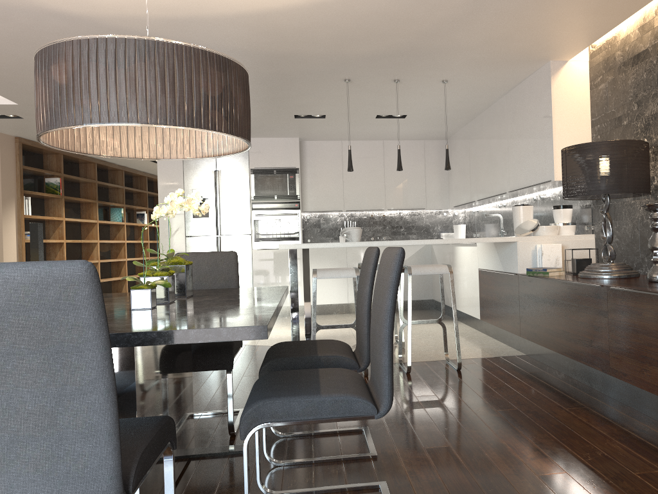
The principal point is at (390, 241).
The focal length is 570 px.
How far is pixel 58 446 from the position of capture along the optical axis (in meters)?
1.24

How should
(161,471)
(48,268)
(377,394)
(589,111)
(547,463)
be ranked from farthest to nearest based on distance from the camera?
(589,111) → (547,463) → (161,471) → (377,394) → (48,268)

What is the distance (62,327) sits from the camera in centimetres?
121

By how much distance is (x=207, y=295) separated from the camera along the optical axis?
267 cm

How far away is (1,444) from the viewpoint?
122 cm

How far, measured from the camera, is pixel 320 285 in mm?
7938

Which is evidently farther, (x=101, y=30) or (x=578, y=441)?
(x=101, y=30)

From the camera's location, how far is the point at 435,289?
7954mm

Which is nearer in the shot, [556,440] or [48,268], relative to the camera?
[48,268]

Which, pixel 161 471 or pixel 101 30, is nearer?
pixel 161 471

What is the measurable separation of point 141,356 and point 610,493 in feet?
5.90

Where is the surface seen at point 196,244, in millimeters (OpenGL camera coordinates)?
(-2648, -37, -7706)

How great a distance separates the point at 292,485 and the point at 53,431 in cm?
128

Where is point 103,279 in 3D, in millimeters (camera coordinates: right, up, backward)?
(-4705, -623, -9252)

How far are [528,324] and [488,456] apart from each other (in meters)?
2.17

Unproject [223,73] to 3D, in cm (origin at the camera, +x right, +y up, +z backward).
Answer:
(-63, 64, -215)

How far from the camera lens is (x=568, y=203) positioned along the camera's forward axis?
5.32 meters

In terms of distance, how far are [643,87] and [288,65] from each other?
279 cm

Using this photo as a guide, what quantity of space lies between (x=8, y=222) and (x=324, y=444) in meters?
6.30

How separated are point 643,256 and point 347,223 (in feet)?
16.1

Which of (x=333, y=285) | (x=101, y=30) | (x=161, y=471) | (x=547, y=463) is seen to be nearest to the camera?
(x=161, y=471)

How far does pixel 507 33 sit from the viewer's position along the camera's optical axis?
4171 mm

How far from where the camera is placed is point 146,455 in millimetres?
1436
